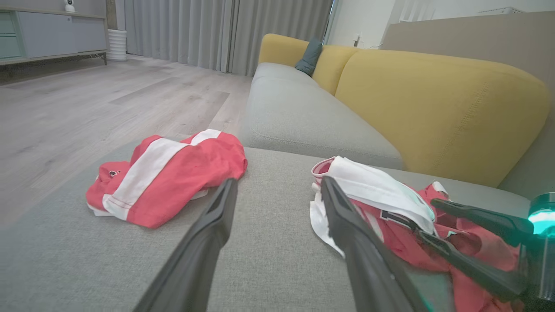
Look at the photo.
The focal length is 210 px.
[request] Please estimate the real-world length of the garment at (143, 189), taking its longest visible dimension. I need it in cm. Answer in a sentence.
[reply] The maximum extent of the garment at (143, 189) is roughly 24.2 centimeters.
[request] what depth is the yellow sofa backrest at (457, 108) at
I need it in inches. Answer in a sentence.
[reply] The yellow sofa backrest at (457, 108) sits 23.6 inches from the camera.
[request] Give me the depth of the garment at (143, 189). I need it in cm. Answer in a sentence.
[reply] The distance between the lens and the garment at (143, 189) is 24.9 centimeters.
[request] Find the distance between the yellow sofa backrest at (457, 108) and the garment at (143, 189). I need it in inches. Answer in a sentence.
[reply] Measured point to point, the yellow sofa backrest at (457, 108) and the garment at (143, 189) are 31.3 inches apart.
